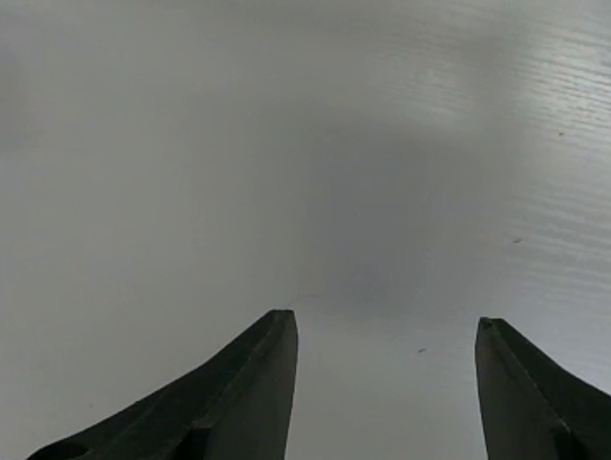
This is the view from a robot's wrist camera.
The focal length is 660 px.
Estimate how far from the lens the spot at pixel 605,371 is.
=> 27.8 cm.
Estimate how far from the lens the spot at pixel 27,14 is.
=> 31.2 cm.
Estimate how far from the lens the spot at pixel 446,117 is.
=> 27.2 cm.
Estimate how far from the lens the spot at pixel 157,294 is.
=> 32.7 cm.
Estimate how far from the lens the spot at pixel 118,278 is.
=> 33.1 cm.
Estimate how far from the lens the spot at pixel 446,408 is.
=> 30.2 cm.
